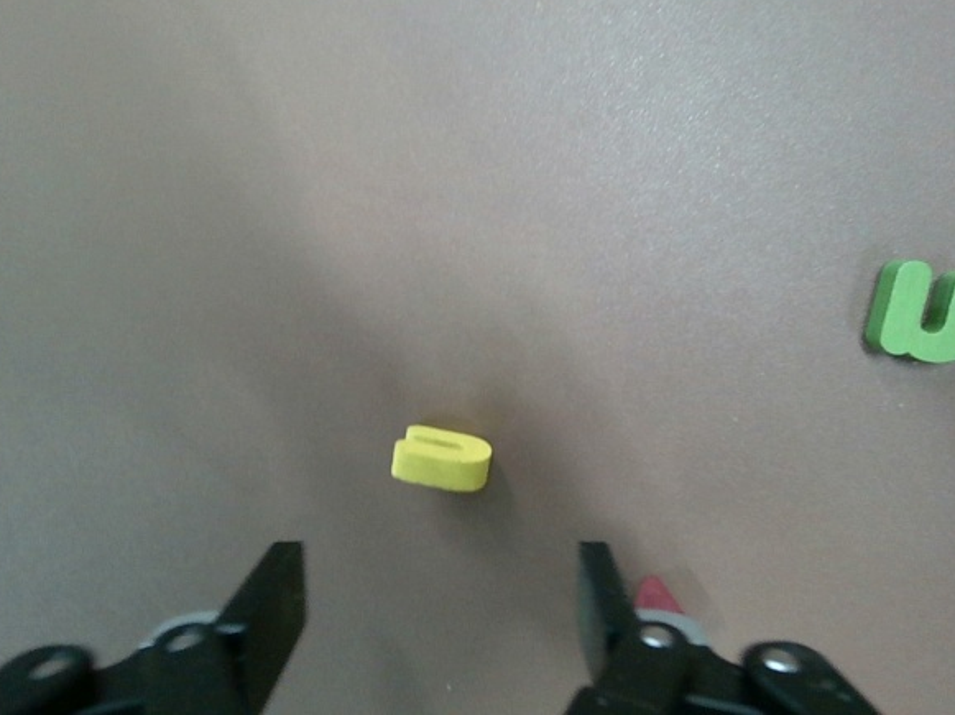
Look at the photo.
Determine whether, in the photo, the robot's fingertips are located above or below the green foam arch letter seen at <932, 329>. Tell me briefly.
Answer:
The robot's fingertips appear below the green foam arch letter seen at <932, 329> in the photo.
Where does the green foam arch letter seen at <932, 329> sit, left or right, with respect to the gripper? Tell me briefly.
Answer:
From what I can see, right.
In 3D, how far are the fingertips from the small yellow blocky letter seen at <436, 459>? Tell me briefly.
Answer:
About 3.2 centimeters straight-line.
